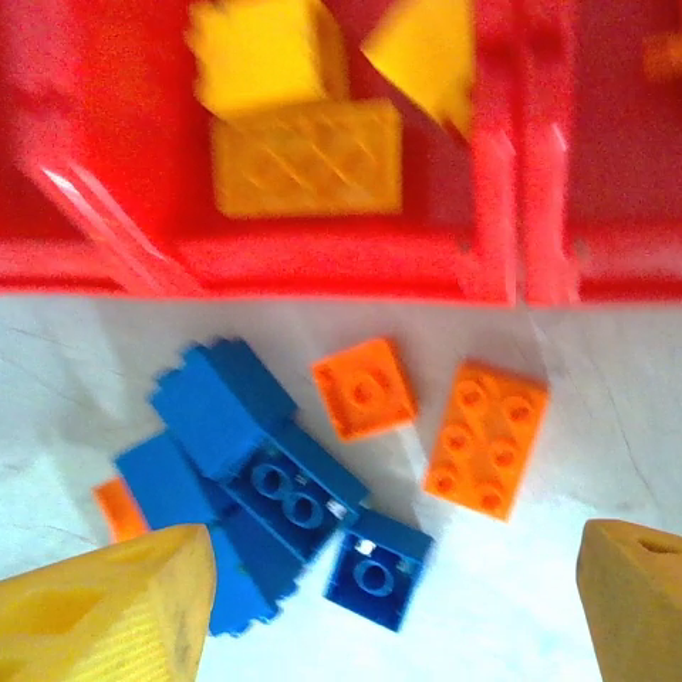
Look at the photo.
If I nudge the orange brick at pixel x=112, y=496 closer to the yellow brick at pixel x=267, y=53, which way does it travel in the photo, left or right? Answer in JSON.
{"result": "right"}
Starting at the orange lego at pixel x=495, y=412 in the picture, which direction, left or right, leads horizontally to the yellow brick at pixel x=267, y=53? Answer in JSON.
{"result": "left"}
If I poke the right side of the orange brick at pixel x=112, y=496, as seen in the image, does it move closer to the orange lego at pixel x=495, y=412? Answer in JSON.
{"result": "no"}
